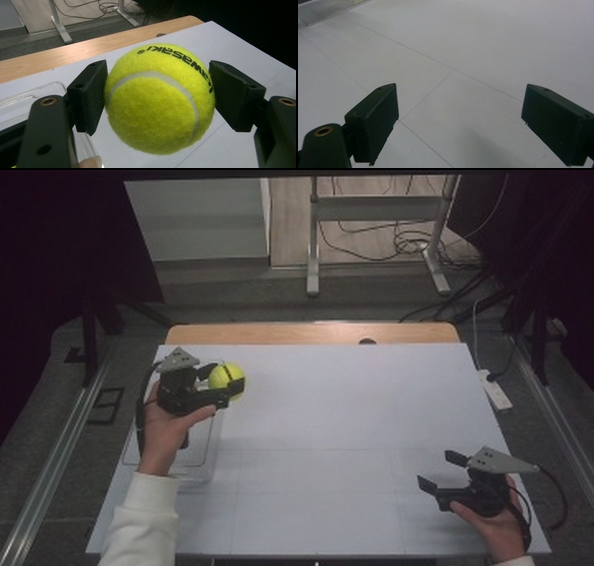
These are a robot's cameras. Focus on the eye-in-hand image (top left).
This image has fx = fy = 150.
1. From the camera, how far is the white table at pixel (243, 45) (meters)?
It's roughly 0.532 m from the lens.
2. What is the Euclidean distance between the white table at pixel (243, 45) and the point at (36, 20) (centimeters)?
Best guess: 197.5 cm.
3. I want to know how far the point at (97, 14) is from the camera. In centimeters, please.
It's 194.2 cm away.
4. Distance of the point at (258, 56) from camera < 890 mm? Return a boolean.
true
